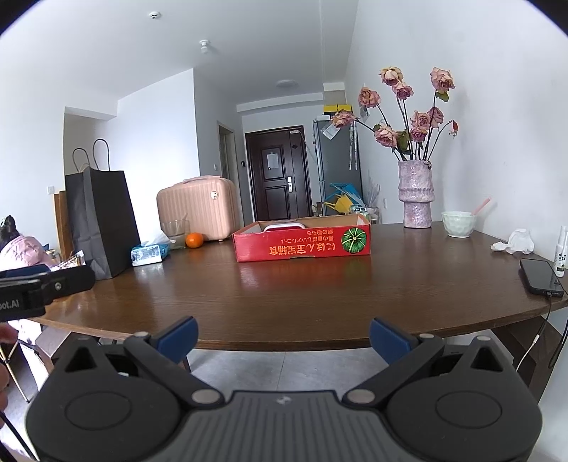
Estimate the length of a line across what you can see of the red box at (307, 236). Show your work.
Actual span ~ 31.8 cm
Edge pixels: (233, 241), (369, 233)
Span in the image = sqrt((369 - 233)**2 + (241 - 233)**2) = 136 px
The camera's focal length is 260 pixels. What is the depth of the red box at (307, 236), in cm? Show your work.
Distance = focal length * actual span / span in the image = 260 * 31.8 / 136 = 60.8 cm
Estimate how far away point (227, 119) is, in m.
3.997
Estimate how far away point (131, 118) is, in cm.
286.5
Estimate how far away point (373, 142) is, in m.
2.260
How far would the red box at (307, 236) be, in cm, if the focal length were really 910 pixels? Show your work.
Distance = focal length * actual span / span in the image = 910 * 31.8 / 136 = 212.8 cm
